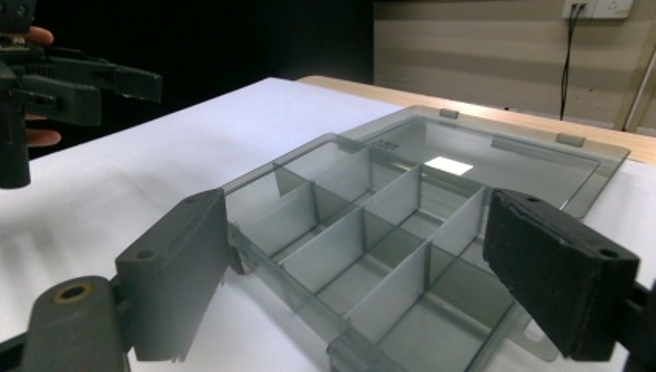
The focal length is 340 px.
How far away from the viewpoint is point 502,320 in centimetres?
13.9

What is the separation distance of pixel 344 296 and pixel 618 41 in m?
1.376

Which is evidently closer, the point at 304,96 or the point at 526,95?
the point at 304,96

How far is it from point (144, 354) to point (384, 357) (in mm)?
92

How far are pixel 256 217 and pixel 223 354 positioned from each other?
8.0 cm

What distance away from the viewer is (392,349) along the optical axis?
17.2 cm

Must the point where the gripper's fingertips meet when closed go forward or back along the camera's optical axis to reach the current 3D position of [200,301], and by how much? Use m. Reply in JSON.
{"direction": "back", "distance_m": 0.035}

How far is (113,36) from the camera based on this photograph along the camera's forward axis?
2.270 ft

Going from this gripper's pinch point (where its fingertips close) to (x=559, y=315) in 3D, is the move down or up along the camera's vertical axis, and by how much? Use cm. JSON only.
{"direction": "down", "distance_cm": 1.9}

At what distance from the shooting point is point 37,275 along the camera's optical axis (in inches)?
10.12

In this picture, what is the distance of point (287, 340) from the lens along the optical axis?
18.5 centimetres

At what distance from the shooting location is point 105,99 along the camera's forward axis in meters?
0.730

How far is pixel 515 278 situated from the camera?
0.252 ft

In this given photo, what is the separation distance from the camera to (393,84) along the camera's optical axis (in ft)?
5.646

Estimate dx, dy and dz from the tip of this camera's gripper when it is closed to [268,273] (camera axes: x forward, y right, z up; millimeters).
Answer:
(78, -42, -43)

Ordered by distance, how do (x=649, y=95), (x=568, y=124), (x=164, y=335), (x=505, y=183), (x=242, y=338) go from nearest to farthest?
(x=164, y=335) < (x=242, y=338) < (x=505, y=183) < (x=568, y=124) < (x=649, y=95)

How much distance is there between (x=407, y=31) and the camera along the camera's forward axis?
60.39 inches

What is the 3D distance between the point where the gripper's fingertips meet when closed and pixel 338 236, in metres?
0.094

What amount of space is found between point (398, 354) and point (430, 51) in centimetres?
155.9

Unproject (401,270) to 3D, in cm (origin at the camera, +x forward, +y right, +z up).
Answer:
(16.7, 3.7, -4.2)

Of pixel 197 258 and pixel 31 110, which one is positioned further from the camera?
pixel 31 110

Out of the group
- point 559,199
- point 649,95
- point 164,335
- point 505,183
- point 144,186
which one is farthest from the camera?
point 649,95

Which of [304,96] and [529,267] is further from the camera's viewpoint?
[304,96]

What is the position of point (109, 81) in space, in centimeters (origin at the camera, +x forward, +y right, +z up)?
(29.1, -19.0, 9.0)

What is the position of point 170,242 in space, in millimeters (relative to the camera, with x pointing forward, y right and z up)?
(69, -32, -12)

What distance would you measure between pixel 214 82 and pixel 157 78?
0.647 metres

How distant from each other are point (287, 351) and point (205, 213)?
0.416 ft
